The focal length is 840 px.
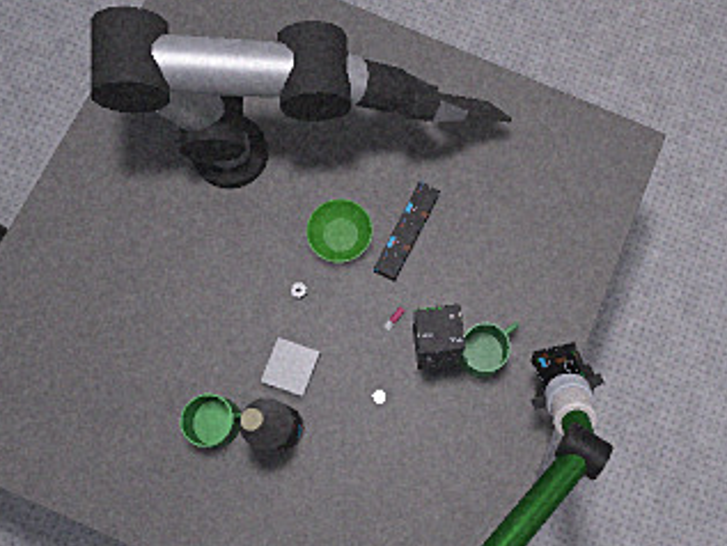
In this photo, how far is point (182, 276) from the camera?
1558mm

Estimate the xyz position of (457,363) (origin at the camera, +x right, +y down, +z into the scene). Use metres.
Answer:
(0.168, 0.161, 1.491)

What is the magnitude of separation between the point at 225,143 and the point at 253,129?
0.19 m

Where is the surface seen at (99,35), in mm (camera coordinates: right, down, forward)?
(-359, -327, 1192)

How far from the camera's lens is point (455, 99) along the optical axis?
143.8 centimetres

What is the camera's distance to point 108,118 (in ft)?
5.36

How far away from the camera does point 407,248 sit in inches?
59.51

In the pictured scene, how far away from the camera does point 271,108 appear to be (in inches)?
63.84

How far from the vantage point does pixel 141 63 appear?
1179 mm

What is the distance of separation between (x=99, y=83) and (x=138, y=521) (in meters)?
0.73

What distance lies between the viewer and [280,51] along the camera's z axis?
4.016ft

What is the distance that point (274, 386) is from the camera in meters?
1.48

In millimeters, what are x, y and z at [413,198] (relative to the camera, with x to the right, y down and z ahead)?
(93, -137, 1532)

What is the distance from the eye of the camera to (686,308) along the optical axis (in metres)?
2.37
